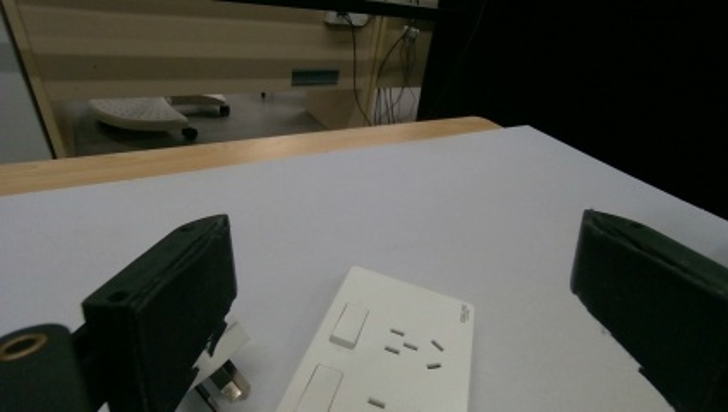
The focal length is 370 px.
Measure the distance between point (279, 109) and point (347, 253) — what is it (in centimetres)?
196.3

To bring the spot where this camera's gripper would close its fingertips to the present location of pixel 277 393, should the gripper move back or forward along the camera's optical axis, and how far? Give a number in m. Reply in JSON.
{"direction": "forward", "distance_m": 0.082}

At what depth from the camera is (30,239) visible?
0.839 feet

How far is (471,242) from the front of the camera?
33.7 cm

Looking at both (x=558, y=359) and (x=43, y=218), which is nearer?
(x=558, y=359)

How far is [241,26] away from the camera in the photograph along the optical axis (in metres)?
1.259

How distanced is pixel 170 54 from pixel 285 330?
1.269m

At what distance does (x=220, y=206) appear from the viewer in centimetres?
32.2

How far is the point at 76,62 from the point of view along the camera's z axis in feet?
3.576

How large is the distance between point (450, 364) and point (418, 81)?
169.8 cm

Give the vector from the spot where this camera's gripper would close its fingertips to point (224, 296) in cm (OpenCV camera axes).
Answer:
(-4.2, 1.3, -2.8)

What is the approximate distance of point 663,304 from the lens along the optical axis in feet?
0.222

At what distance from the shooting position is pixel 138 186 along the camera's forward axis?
0.327 m

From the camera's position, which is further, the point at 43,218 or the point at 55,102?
the point at 55,102

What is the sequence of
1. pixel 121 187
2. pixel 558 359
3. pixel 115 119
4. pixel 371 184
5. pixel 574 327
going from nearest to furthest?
1. pixel 558 359
2. pixel 574 327
3. pixel 121 187
4. pixel 371 184
5. pixel 115 119

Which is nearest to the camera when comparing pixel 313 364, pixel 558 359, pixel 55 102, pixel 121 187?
pixel 313 364

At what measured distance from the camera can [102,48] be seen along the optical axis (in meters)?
1.104

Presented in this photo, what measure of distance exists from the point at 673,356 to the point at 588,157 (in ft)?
1.924

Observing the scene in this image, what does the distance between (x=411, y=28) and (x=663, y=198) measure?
132.1cm

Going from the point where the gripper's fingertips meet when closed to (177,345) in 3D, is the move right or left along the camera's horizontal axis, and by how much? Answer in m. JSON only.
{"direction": "left", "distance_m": 0.044}

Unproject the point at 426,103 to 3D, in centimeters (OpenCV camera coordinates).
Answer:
(27.6, -45.5, 165.4)

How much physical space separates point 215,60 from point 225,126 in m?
0.557

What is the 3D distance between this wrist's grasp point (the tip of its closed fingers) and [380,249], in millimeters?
196

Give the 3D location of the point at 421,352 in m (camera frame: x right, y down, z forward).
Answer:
(0.031, 0.079, 0.202)

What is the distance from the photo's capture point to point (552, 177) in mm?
485

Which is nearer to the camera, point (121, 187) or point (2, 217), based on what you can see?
point (2, 217)

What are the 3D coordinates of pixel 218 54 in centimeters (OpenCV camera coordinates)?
(-50.0, -52.4, 127.5)
